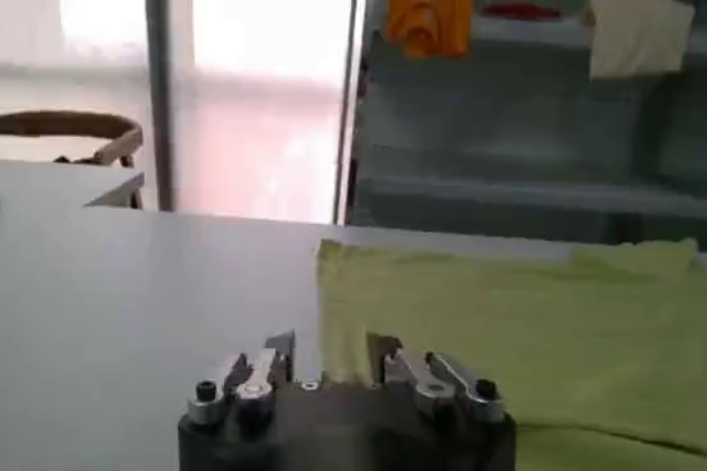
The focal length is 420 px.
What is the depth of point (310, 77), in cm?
149.2
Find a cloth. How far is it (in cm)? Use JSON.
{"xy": [643, 28], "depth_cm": 88.5}
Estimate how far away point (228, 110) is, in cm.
156.8
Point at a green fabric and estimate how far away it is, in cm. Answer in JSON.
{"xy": [585, 330], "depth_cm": 32.6}
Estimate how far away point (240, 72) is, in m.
1.52
